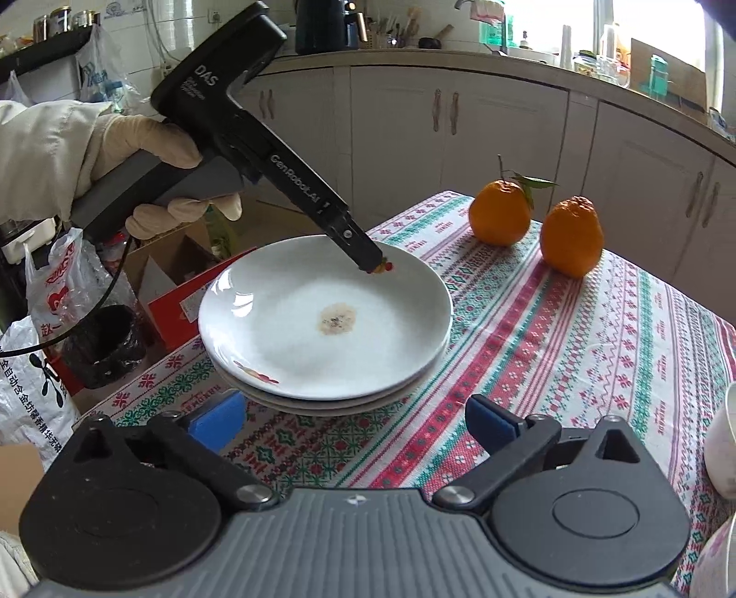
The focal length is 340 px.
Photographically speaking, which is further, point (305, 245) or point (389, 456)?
point (305, 245)

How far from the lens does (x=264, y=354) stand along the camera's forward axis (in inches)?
9.48

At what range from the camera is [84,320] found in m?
0.75

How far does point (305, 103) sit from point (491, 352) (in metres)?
1.33

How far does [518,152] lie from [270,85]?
1079 mm

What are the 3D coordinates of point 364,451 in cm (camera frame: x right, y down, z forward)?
(0.5, 8.4, 20.2)

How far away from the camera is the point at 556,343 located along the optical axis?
0.889ft

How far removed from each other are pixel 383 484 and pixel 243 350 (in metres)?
0.13

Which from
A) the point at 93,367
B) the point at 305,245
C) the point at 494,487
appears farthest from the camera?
the point at 93,367

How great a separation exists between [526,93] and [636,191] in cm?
42.1

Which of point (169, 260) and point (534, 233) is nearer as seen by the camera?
point (534, 233)

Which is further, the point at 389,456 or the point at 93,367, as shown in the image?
the point at 93,367

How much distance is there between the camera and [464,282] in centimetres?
34.1

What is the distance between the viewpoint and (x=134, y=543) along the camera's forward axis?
0.04m

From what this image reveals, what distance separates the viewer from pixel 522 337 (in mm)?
277

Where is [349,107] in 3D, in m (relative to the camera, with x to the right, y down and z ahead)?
(-0.025, -0.770, 1.102)

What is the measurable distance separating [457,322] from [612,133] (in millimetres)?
861

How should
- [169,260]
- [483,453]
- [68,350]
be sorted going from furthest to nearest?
[169,260]
[68,350]
[483,453]

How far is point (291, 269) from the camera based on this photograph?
303mm

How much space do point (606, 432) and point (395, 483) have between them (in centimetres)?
14.0

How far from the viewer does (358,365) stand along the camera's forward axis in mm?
234

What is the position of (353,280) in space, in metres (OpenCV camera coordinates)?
(-0.003, -0.032, 0.303)

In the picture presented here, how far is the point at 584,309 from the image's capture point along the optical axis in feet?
1.01
